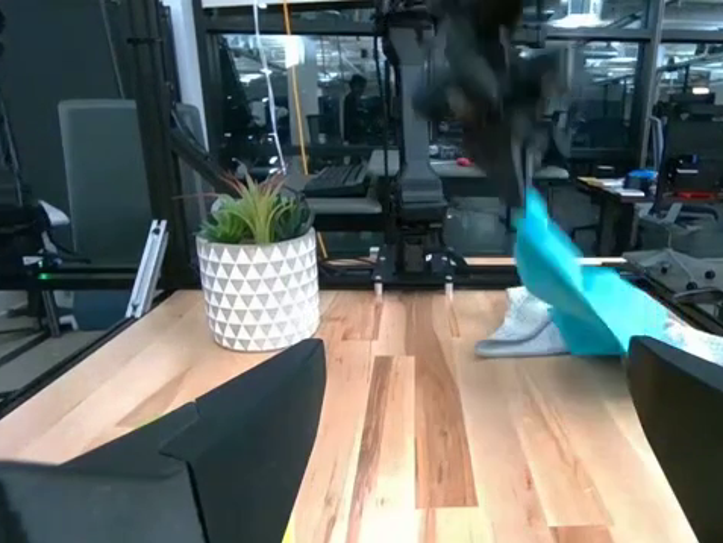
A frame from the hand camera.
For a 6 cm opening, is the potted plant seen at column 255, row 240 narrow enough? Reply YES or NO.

NO

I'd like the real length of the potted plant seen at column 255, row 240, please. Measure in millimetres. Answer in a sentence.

The estimated length of the potted plant seen at column 255, row 240 is 187 mm.

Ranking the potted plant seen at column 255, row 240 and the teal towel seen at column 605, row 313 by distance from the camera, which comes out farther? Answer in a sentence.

Of the two, the potted plant seen at column 255, row 240 and the teal towel seen at column 605, row 313, the farther is the potted plant.

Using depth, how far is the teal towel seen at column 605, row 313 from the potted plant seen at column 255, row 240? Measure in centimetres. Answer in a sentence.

The distance of the teal towel seen at column 605, row 313 from the potted plant seen at column 255, row 240 is about 35.8 cm.

